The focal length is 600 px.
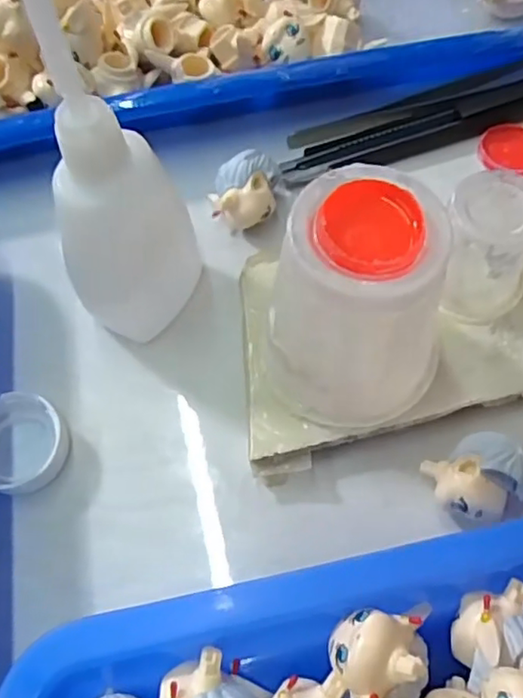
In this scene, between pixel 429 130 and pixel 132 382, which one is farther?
pixel 429 130

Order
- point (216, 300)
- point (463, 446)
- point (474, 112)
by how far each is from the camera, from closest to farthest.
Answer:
point (463, 446)
point (216, 300)
point (474, 112)

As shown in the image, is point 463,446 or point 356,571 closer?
point 356,571

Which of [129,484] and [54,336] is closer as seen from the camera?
[129,484]

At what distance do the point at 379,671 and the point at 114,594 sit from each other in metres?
0.078

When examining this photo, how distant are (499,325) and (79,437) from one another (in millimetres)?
143

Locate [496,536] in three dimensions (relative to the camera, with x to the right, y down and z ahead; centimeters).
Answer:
(6.0, 4.8, 15.2)

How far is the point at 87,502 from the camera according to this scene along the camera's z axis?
18.7 cm

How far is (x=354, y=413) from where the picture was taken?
0.184 m

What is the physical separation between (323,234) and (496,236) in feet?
0.201

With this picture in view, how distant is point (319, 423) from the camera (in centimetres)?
18.4

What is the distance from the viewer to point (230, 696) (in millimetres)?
143

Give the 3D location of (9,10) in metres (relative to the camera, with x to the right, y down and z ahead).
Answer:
(-0.093, -0.124, 0.225)

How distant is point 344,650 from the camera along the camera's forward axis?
14.1 cm

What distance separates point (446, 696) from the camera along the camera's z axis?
0.140m

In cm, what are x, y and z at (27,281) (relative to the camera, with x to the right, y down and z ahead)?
(-8.7, -2.5, 22.5)

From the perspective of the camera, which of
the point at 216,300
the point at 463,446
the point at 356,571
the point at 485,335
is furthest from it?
the point at 216,300

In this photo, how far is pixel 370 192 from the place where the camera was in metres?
0.147

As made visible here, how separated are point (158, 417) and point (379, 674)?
101 mm

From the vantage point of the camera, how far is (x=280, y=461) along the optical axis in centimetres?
18.1

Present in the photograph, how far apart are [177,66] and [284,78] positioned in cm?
4.4

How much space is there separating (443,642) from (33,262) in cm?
18.7

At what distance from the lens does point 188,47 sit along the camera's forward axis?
9.68 inches
